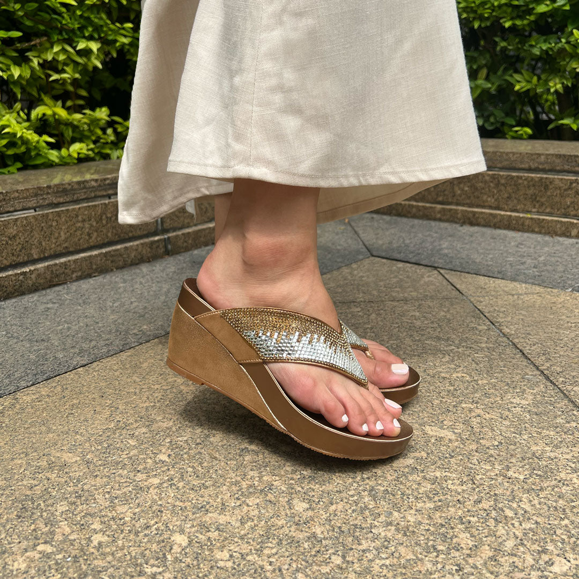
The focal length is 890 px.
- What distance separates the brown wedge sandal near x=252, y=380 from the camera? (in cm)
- The estimated depth of the brown wedge sandal near x=252, y=380 from the camera is 77.6 cm.
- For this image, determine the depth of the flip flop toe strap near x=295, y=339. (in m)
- The flip flop toe strap near x=295, y=339 is at a depth of 0.774 m.
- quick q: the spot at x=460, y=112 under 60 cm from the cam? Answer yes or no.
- No.
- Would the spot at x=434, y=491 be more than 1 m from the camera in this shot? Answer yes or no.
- No.
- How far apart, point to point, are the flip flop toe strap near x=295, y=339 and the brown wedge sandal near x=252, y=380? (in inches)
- Measured point to point, the flip flop toe strap near x=295, y=339 and the brown wedge sandal near x=252, y=380 are 2.1 in apart.
